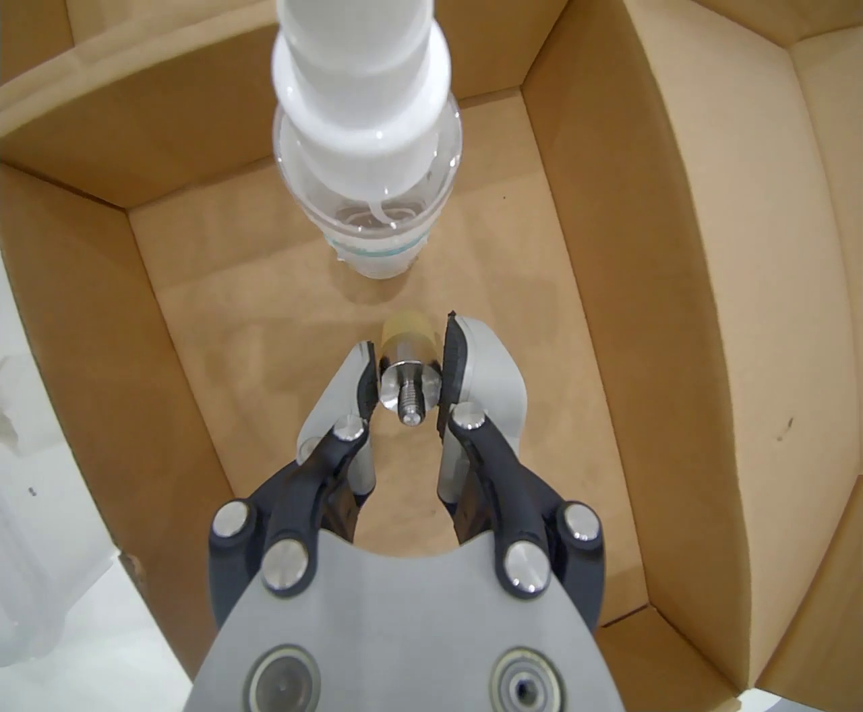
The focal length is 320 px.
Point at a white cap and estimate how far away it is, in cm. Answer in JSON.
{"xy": [361, 75], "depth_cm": 3.8}
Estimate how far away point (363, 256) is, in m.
0.09
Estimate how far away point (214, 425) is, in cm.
15.7
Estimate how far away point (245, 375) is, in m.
0.16
